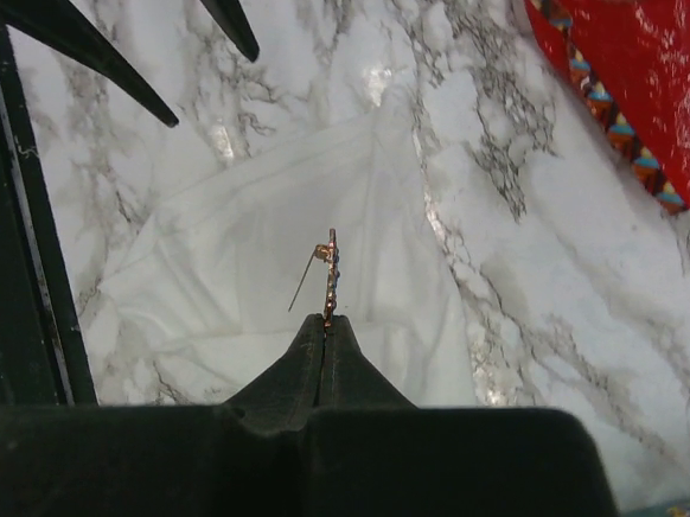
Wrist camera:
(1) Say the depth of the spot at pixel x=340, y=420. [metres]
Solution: The camera is 0.03 m from the spot at pixel x=340, y=420.
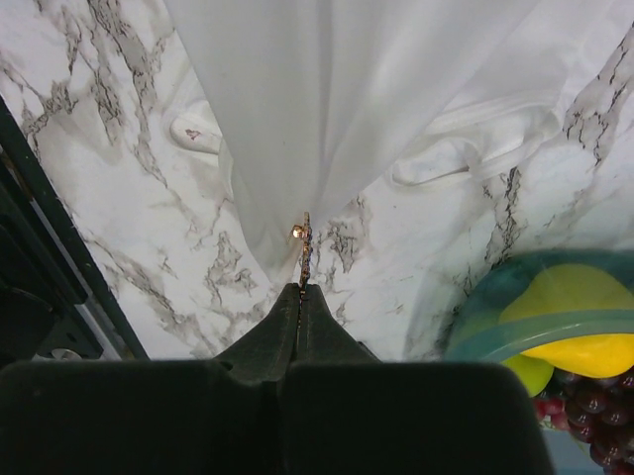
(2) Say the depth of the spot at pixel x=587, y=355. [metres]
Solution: The camera is 0.24 m from the spot at pixel x=587, y=355.
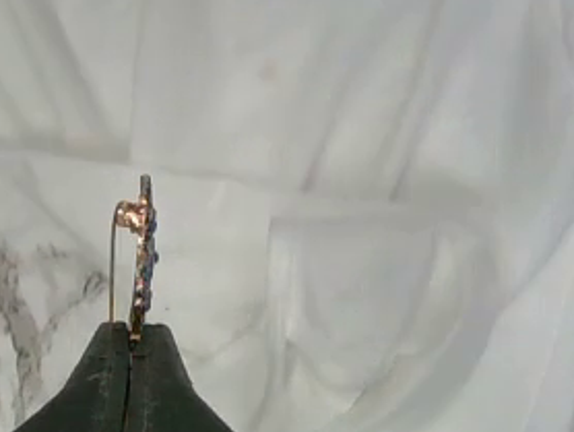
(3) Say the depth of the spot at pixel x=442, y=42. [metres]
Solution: The camera is 0.29 m from the spot at pixel x=442, y=42.
